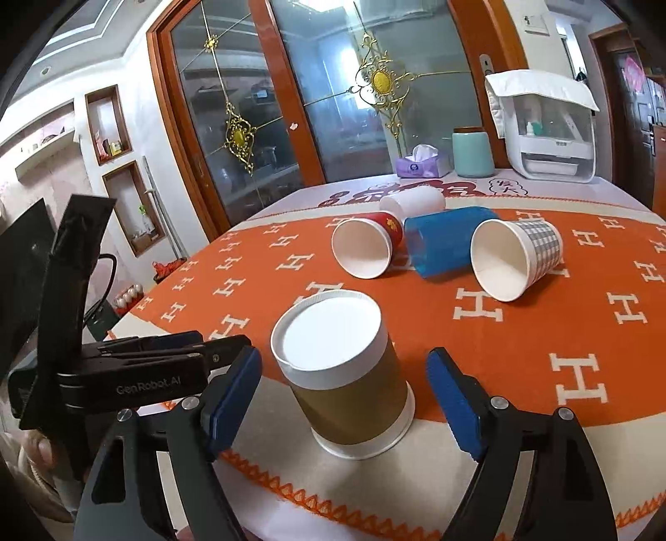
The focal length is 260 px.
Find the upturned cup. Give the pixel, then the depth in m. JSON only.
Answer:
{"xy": [348, 375], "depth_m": 0.100}

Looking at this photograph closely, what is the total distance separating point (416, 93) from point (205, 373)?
91.4 centimetres

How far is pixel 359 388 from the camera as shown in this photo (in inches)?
4.13

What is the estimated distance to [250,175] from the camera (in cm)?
114.4

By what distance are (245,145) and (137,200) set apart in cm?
98.0

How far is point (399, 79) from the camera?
0.623 metres

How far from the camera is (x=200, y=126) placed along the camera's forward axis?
102.0cm

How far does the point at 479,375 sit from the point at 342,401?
110mm

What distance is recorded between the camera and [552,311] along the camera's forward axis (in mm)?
172

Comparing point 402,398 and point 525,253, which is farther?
point 525,253

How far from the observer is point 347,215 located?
1.706 feet

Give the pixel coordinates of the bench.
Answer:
(520, 470)

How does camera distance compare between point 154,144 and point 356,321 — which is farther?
point 154,144

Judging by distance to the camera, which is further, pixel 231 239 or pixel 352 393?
pixel 231 239

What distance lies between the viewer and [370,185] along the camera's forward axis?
723 millimetres

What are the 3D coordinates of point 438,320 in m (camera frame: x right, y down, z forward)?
(0.083, 0.031, 0.212)

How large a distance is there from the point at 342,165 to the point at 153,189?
136.1cm

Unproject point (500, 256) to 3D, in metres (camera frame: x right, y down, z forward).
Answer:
(0.148, -0.027, 0.208)

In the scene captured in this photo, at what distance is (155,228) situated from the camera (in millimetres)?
1385
